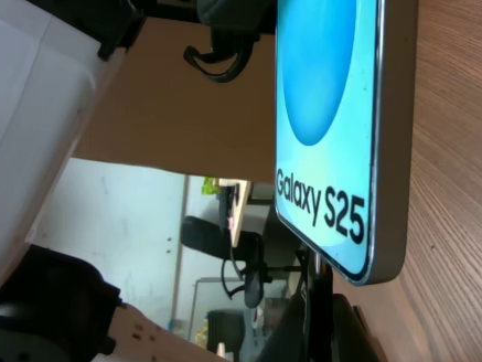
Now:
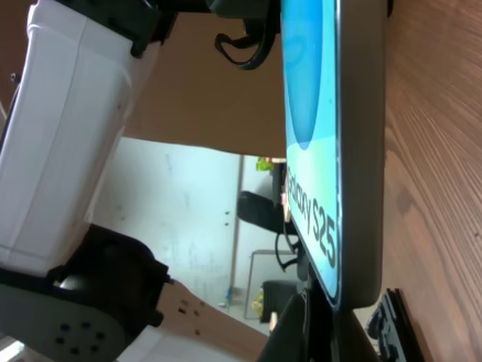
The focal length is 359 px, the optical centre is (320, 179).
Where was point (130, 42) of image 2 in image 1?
[98, 44]
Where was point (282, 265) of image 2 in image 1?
[229, 293]
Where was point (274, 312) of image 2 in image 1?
[221, 343]
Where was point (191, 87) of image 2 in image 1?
[139, 105]
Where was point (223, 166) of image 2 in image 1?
[166, 189]
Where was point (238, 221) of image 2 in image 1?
[182, 248]
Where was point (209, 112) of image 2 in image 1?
[157, 130]
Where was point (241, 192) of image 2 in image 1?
[185, 217]
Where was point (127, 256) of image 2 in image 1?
[74, 280]
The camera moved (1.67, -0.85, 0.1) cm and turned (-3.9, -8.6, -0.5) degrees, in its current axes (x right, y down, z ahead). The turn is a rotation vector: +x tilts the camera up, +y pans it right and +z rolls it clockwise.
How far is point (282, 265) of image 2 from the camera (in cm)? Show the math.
In image 1: (229, 293)
Lens distortion: small
Without the rotation = (229, 293) rotated by (3.9, 8.6, 0.5) degrees = (285, 264)
Disparity in x = 285 - 282 = 3 px, too small to triangulate
Depth ≈ 273.5 cm
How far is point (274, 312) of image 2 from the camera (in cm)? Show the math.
In image 1: (221, 343)
Lens distortion: small
Without the rotation = (221, 343) rotated by (3.9, 8.6, 0.5) degrees = (278, 309)
Disparity in x = 278 - 274 = 4 px, too small to triangulate
Depth ≈ 273.7 cm
